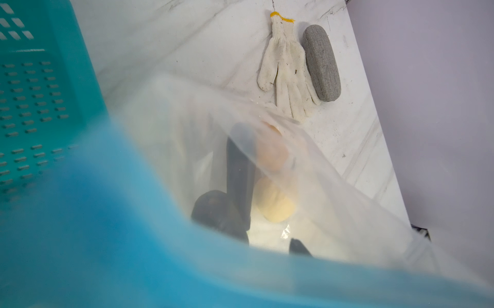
### Compared with the jaws, is the teal basket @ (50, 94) on the left or the right?
left

### Find the depth of the teal basket.
8.2 inches

